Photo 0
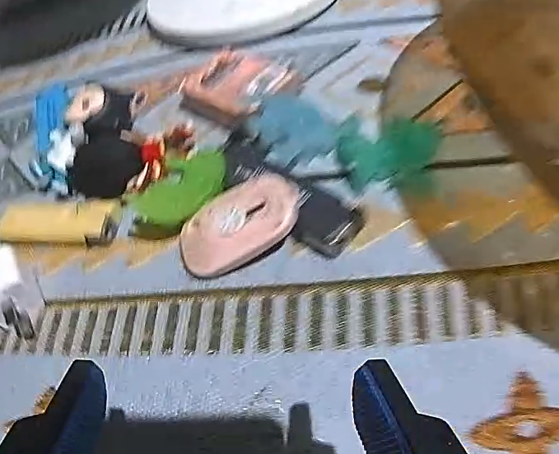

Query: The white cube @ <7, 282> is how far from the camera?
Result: Roughly 214 millimetres.
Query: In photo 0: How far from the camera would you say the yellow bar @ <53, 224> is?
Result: Depth: 252 millimetres.
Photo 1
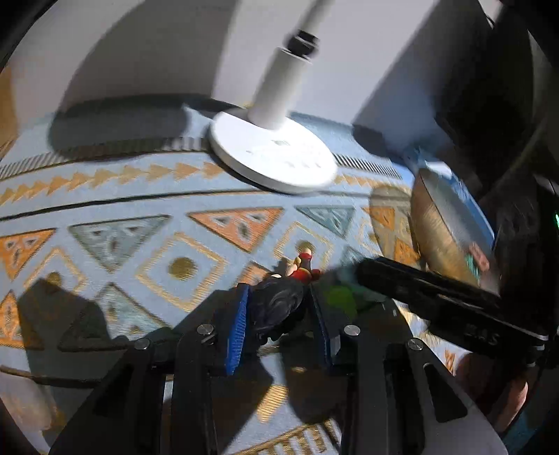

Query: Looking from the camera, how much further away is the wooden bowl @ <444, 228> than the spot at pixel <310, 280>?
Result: Close to 42 millimetres.
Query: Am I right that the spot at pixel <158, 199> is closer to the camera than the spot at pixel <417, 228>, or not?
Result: Yes
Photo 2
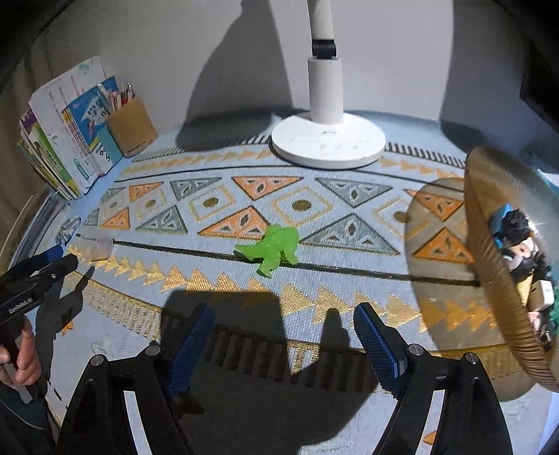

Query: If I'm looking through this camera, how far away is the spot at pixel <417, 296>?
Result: Depth: 138 millimetres.
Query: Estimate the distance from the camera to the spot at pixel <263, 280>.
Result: 164 millimetres, roughly.
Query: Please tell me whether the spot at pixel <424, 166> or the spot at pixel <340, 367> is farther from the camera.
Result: The spot at pixel <424, 166>.
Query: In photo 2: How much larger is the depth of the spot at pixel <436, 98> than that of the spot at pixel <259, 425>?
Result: Close to 121 millimetres.
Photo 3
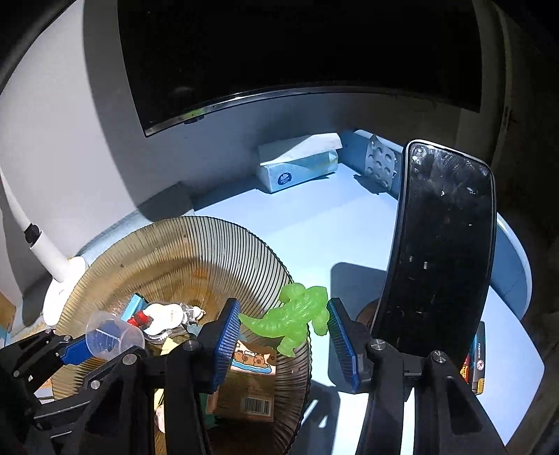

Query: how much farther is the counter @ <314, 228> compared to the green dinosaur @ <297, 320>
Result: The counter @ <314, 228> is 184 millimetres farther back.
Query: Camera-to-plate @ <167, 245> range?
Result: Close to 231 millimetres.
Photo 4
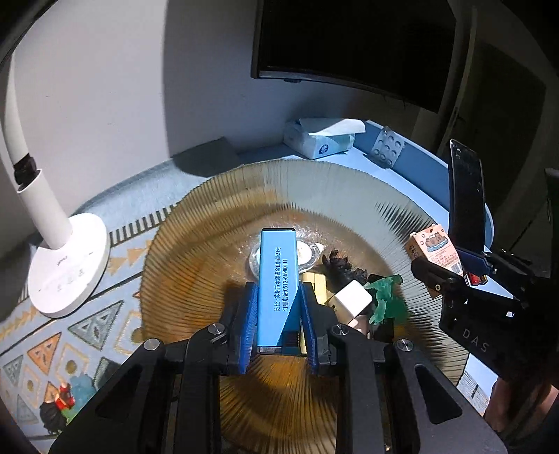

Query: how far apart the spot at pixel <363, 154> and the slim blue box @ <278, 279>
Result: It's about 449 millimetres.
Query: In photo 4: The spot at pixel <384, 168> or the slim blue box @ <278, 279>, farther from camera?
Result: Farther: the spot at pixel <384, 168>
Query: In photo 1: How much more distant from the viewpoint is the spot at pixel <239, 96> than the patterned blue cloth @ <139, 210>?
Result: About 125 millimetres.
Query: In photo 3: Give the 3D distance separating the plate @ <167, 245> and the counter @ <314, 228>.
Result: Roughly 189 millimetres.
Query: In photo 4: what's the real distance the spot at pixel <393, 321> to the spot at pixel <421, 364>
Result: That's roughly 121 millimetres.
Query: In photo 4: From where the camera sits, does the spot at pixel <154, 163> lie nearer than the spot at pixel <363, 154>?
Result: Yes
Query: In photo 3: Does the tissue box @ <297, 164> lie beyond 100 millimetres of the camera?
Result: Yes
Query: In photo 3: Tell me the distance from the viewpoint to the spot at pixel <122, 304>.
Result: About 206 millimetres from the camera.
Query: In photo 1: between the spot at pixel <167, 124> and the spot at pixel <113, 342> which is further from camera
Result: the spot at pixel <167, 124>
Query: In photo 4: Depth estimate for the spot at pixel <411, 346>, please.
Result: 60 millimetres from the camera.
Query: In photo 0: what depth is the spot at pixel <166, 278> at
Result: About 229 millimetres from the camera.
